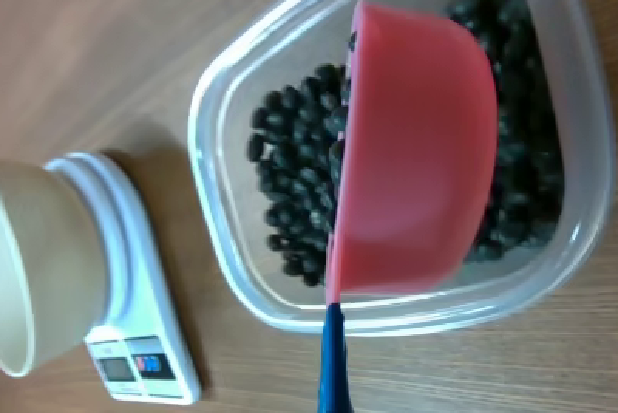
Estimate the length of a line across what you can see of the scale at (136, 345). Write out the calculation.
True span ≈ 21.5 cm
Opposite edges: (76, 153), (155, 402)
Apparent span = sqrt((155 - 76)^2 + (402 - 153)^2) = 261 px
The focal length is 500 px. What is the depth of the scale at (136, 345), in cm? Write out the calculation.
Distance = focal length * true span / apparent span = 500 * 21.5 / 261 = 41.2 cm
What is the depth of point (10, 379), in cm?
78.3
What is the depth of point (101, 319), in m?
0.393
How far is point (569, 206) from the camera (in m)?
0.126
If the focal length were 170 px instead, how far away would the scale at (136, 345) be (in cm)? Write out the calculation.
Distance = focal length * true span / apparent span = 170 * 21.5 / 261 = 14.0 cm
